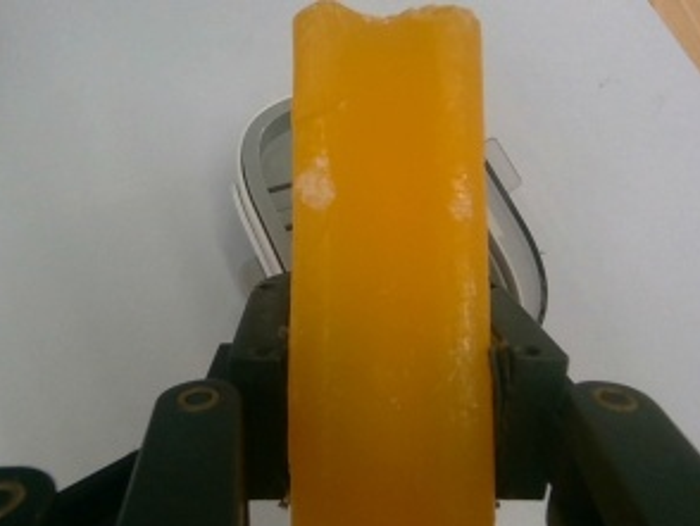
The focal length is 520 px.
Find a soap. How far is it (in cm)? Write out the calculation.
Position in the image: (391, 458)
Opposite edges: (291, 286), (486, 286)
Size in the image = 486 - 291 = 195 px
Physical size ≈ 2.9 cm
Depth = focal length × physical size / size in the image = 520 × 2.9 / 195 = 7.7 cm
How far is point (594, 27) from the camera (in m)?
0.270
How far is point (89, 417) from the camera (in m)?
0.208
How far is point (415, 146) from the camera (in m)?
0.078
